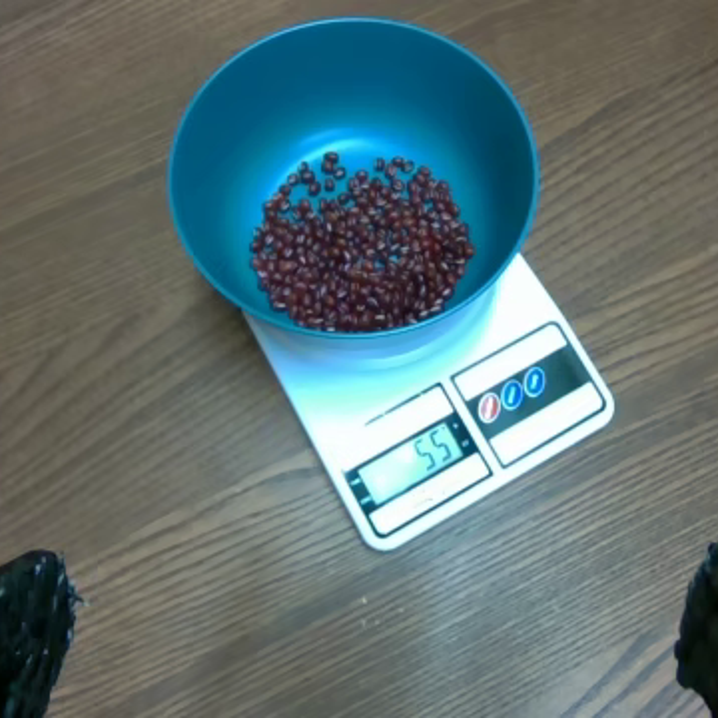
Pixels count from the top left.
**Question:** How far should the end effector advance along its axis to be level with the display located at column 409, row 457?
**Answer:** 20.8 centimeters

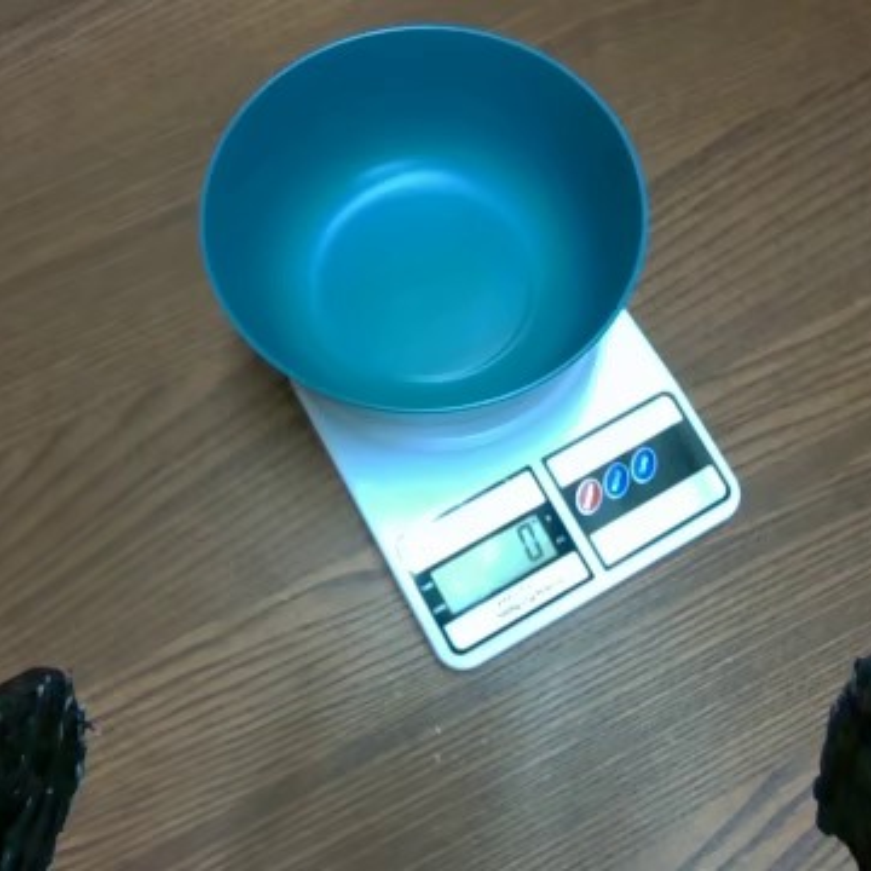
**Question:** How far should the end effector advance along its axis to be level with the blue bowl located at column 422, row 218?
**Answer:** 29.6 centimeters

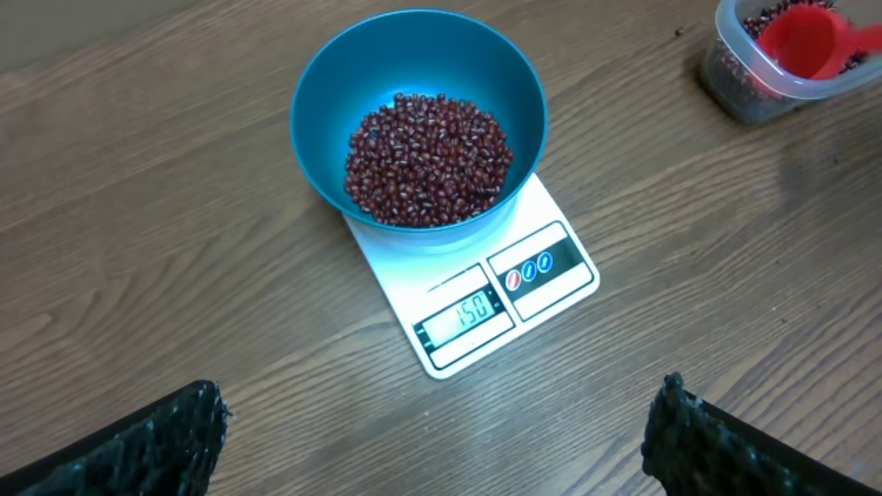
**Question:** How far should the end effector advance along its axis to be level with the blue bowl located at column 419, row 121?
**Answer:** 28.2 centimeters

